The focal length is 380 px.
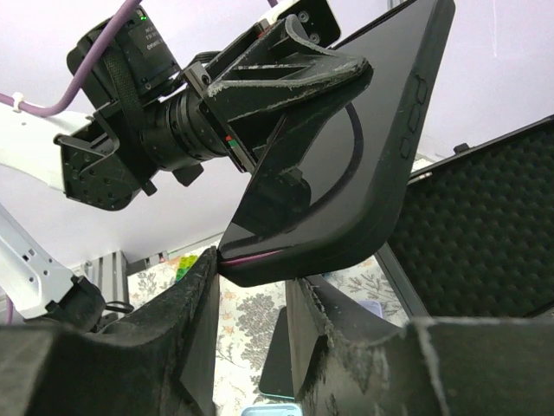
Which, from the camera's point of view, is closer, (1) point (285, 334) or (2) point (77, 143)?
(2) point (77, 143)

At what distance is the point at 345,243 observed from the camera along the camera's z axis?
9.2 centimetres

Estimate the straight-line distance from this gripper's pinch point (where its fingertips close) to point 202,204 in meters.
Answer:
0.710

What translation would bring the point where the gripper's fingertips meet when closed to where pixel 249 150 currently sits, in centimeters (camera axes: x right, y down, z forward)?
(-0.7, -5.3, 6.5)

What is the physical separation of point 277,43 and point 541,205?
437 millimetres

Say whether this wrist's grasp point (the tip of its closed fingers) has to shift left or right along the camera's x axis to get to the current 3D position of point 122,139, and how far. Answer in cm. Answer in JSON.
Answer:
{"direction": "left", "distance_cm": 10.7}

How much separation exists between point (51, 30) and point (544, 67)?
0.782 m

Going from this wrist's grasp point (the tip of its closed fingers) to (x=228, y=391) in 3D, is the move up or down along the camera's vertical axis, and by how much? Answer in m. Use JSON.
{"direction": "down", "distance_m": 0.214}

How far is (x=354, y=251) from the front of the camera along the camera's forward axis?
0.306 feet

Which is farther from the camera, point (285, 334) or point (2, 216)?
point (285, 334)

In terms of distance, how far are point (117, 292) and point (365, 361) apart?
28.44 inches

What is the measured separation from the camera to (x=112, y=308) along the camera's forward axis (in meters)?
0.637

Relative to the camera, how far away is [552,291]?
445 mm

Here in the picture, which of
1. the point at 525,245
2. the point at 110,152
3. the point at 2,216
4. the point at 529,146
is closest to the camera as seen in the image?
the point at 110,152

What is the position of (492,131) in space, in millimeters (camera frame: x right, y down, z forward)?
(400, -142, 715)

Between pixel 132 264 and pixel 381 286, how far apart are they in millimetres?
518

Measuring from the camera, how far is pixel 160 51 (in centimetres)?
26.3

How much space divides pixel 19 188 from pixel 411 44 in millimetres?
761

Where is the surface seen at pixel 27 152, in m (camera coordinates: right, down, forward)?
(-0.209, -0.047, 0.301)

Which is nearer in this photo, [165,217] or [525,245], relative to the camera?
[525,245]

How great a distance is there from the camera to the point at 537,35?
580 millimetres

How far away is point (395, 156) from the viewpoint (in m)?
0.102

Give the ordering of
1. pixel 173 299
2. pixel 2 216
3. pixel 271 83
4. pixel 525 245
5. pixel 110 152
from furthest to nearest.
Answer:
pixel 525 245, pixel 2 216, pixel 110 152, pixel 271 83, pixel 173 299

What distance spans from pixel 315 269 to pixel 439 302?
0.383 metres

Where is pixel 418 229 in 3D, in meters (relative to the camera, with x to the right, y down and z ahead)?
(0.173, 0.026, 0.467)

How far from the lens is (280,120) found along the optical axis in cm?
18.2

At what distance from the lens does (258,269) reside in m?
0.115
